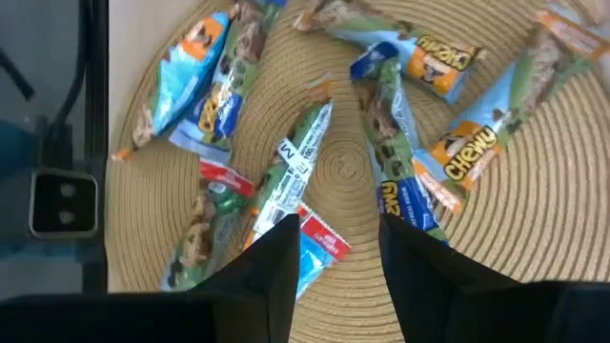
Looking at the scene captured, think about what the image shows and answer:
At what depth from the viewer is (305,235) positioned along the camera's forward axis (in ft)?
0.631

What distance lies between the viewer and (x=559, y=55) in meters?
0.189

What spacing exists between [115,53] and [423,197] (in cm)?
27.4

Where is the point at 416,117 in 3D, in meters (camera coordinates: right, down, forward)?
(0.071, -0.037, 0.204)

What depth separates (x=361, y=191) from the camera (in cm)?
20.2

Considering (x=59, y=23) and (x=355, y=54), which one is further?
(x=59, y=23)

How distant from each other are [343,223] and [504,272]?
0.319 ft

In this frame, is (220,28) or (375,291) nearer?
(375,291)

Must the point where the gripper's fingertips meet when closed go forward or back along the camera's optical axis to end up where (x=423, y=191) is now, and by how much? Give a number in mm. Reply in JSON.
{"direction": "forward", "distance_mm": 67}

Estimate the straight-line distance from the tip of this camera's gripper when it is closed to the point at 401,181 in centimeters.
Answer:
8.0

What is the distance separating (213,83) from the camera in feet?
0.699

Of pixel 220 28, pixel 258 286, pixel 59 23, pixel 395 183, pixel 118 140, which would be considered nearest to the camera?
pixel 258 286

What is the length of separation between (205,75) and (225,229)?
110 mm

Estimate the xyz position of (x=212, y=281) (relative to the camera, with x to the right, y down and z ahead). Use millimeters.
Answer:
(-19, 22, 61)

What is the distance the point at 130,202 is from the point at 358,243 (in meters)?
0.174

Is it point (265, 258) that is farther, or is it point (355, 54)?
point (355, 54)

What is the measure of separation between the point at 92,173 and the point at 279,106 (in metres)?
0.148

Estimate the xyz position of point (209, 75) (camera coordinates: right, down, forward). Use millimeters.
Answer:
(-71, -70, 220)

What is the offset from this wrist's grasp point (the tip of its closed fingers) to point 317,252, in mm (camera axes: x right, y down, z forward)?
(-5, 31, 83)

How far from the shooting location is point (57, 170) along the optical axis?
0.669 ft

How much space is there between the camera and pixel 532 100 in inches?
7.25

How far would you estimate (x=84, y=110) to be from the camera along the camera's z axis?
25.0cm

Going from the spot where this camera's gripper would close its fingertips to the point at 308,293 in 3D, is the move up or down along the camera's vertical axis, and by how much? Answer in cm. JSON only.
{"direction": "down", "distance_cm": 5.9}

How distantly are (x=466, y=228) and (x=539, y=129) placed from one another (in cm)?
7.6

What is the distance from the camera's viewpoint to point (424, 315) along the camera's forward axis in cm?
7.1

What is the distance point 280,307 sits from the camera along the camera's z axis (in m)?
0.071

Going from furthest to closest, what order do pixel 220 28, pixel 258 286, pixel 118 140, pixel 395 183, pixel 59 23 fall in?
pixel 59 23 → pixel 118 140 → pixel 220 28 → pixel 395 183 → pixel 258 286
